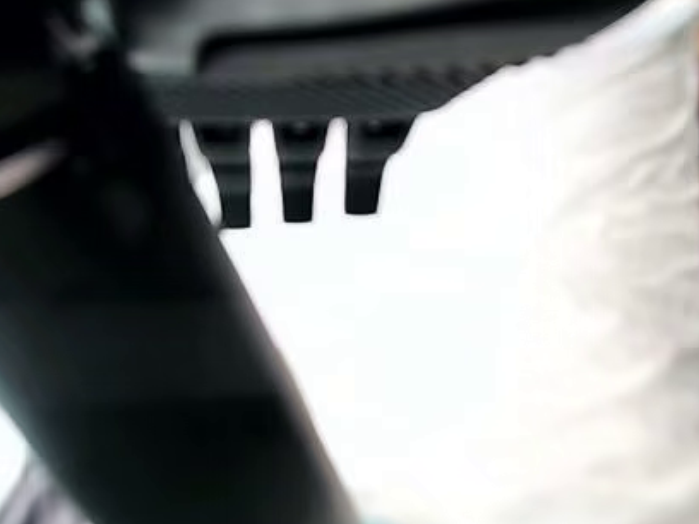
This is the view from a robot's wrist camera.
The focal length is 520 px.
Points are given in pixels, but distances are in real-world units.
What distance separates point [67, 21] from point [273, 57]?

1.0 inches.

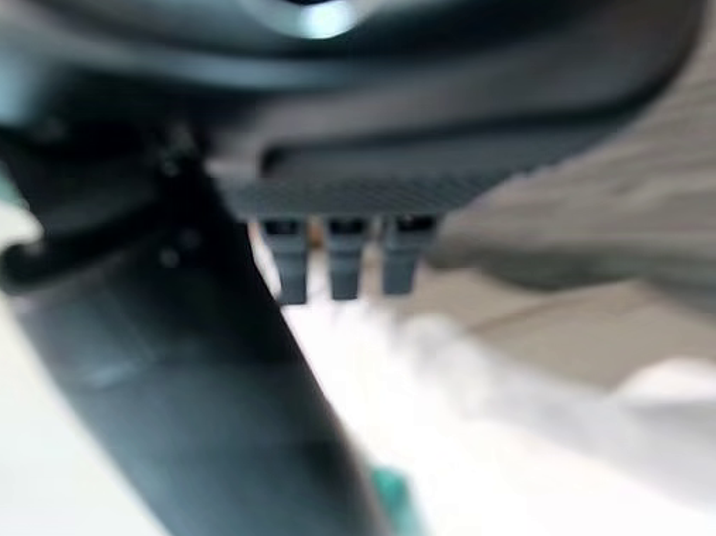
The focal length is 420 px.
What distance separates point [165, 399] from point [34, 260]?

1.1 inches.

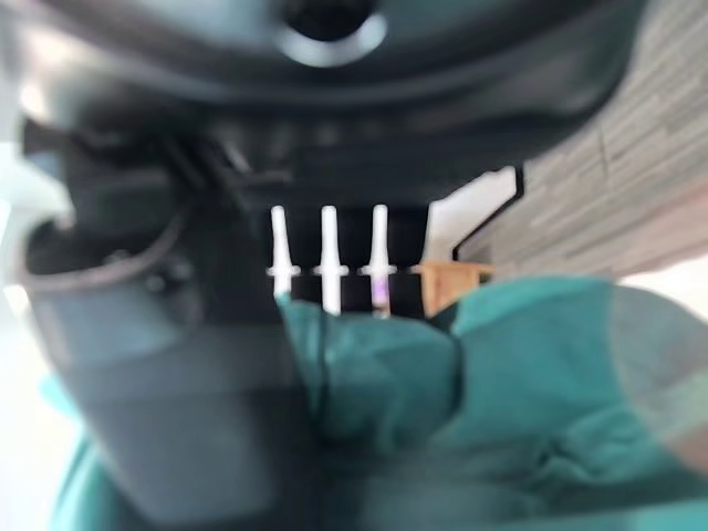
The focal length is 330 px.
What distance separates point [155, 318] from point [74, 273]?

0.6 inches.

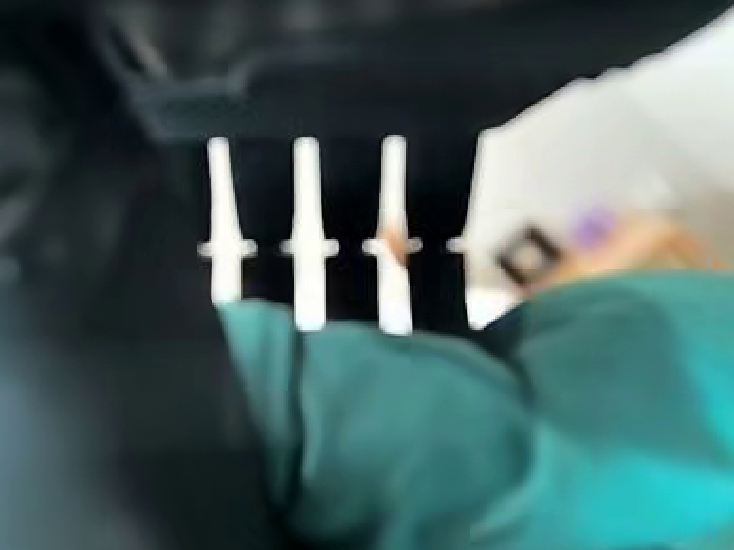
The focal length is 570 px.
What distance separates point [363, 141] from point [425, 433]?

3.0 inches.

